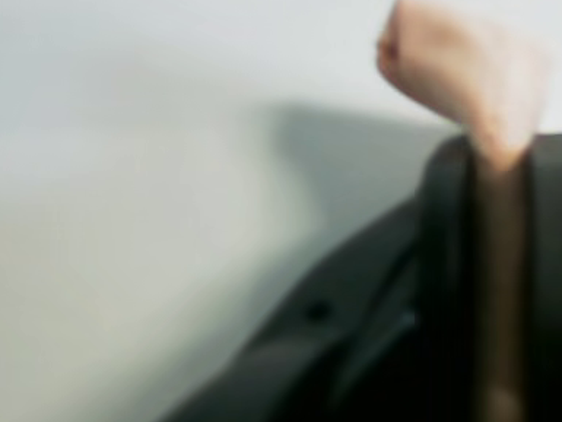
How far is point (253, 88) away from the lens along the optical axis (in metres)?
0.142

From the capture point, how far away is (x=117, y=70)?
0.493ft

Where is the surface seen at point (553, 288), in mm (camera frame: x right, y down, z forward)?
(30, 9, 85)

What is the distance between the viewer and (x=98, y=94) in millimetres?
149

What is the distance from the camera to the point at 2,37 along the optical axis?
0.526 ft

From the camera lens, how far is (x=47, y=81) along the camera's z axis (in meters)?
0.154

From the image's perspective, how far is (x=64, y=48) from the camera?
15.6 cm

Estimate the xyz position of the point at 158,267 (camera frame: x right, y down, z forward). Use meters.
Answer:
(-0.017, 0.009, 0.133)

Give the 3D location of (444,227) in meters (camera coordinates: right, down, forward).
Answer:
(0.019, 0.002, 0.092)

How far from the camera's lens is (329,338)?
0.275 ft

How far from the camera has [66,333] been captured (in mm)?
133

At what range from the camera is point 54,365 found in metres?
0.131
